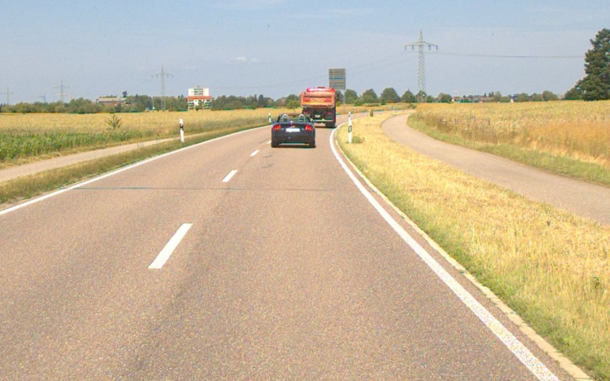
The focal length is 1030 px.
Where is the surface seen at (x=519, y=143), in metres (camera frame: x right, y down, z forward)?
(9.01, -1.91, 43.54)

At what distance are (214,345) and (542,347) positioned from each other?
7.14ft

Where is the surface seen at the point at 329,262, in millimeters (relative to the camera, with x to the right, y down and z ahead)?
(248, 695, 10527)

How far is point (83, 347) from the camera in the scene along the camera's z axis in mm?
6720

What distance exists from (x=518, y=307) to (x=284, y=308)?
1898 mm

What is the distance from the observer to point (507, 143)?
145 feet

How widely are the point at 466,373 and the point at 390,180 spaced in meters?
15.2

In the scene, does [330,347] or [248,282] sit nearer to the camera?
[330,347]

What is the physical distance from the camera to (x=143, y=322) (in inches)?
298

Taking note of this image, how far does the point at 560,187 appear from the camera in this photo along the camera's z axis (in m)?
24.6

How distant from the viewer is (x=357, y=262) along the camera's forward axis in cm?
1058

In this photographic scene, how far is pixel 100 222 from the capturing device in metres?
13.9

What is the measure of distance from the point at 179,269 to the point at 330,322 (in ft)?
9.34

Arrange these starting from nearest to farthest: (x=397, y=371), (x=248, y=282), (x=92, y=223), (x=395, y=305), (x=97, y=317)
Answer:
(x=397, y=371), (x=97, y=317), (x=395, y=305), (x=248, y=282), (x=92, y=223)

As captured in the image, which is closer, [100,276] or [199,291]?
[199,291]

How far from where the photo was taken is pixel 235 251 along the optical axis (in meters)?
11.2

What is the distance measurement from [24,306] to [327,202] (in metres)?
9.61

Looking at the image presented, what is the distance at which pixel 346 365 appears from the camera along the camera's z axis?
638 centimetres

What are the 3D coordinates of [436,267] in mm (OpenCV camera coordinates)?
(1315, 726, 10414)

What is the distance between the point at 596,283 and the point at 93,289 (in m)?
4.36

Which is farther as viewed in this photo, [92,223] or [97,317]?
[92,223]

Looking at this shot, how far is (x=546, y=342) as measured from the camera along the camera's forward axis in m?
7.21

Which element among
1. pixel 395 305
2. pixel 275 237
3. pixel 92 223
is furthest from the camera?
pixel 92 223
